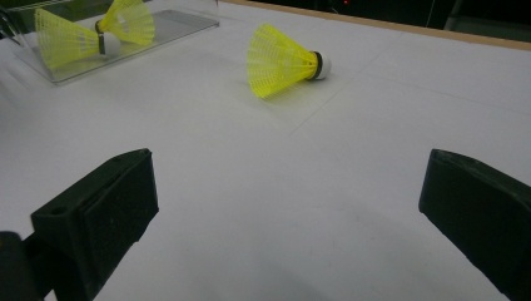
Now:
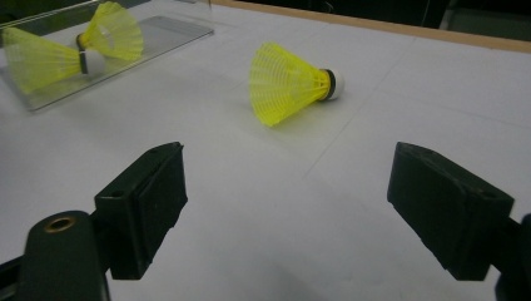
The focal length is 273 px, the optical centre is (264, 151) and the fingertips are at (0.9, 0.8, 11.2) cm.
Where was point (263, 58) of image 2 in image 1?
[259, 39]
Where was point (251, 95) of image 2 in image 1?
[248, 74]
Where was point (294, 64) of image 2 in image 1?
[285, 43]
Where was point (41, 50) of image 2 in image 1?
[66, 31]
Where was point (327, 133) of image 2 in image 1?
[312, 105]
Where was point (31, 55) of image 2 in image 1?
[57, 34]
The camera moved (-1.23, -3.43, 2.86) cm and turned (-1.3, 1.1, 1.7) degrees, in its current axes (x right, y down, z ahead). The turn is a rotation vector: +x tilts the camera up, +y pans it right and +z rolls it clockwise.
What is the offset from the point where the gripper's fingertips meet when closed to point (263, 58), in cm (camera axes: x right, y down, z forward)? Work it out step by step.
In image 1: (259, 39)
Lens distortion: small
Without the rotation = (259, 39) rotated by (1.3, -1.1, -1.7) degrees = (250, 32)
Parallax in y = 32 - 58 = -26 px
Pixels from centre = 32 - 151 = -119 px
Depth = (focal length * move down - pixels from centre * move ahead) / parallax = (273 * (-3.43) - (-119) * 2.86) / (-26) = (-936.39 - (-340.34)) / (-26) = -596.05 / (-26) = 22.9 cm
Right of the camera = (x - centre x) * depth / focal length = (263 - 264) * 22.9 / 273 = -0.1 cm
Down from the camera = (y - centre y) * depth / focal length = (58 - 151) * 22.9 / 273 = -7.8 cm
Offset = (right, down, depth) - fingertips = (-0.1, -7.8, 22.9) - (0.9, 0.8, 11.2) = (-1.0, -8.6, 11.7) cm
Would closing now pinch that exact spot? no
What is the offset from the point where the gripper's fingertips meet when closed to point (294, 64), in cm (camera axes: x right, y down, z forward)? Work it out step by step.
In image 1: (285, 43)
Lens distortion: small
Without the rotation = (285, 43) rotated by (1.3, -1.1, -1.7) degrees = (277, 35)
Parallax in y = 35 - 64 = -29 px
Pixels from centre = 35 - 151 = -116 px
Depth = (focal length * move down - pixels from centre * move ahead) / parallax = (273 * (-3.43) - (-116) * 2.86) / (-29) = (-936.39 - (-331.76)) / (-29) = -604.63 / (-29) = 20.8 cm
Right of the camera = (x - centre x) * depth / focal length = (294 - 264) * 20.8 / 273 = 2.3 cm
Down from the camera = (y - centre y) * depth / focal length = (64 - 151) * 20.8 / 273 = -6.6 cm
Offset = (right, down, depth) - fingertips = (2.3, -6.6, 20.8) - (0.9, 0.8, 11.2) = (1.4, -7.4, 9.6) cm
Would closing now pinch that exact spot? no
